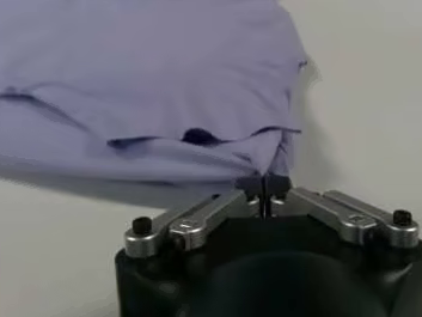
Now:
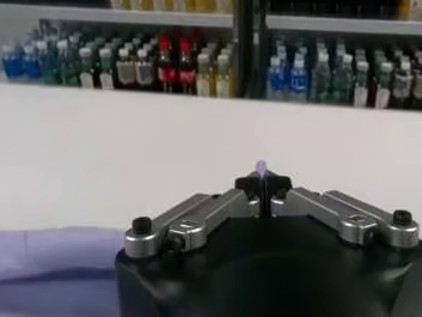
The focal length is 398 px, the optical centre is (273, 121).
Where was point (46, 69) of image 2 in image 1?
out of view
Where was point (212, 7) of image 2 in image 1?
out of view
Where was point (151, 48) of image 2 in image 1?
out of view
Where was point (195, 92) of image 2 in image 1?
out of view
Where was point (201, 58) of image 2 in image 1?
out of view
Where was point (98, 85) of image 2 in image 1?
out of view
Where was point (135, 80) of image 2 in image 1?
out of view
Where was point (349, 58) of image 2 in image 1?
out of view
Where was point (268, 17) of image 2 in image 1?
out of view
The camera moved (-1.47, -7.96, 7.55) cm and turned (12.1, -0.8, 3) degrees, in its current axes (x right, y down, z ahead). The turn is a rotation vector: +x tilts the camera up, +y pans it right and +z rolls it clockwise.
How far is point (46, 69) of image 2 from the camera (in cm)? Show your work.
Same point in image 1: out of view, so can't triangulate
Estimated depth ≈ 143.1 cm
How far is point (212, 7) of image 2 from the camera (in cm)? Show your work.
Same point in image 1: out of view, so can't triangulate
Estimated depth ≈ 131.5 cm
